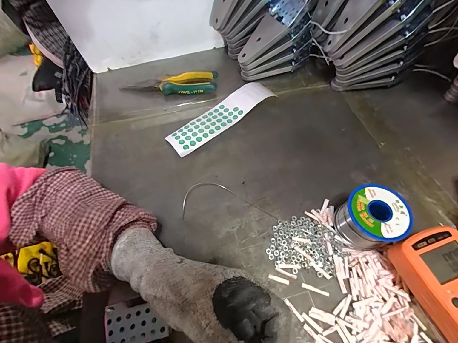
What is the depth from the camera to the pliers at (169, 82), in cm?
44.2
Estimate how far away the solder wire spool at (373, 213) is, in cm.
27.5
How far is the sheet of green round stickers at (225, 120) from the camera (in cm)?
40.0
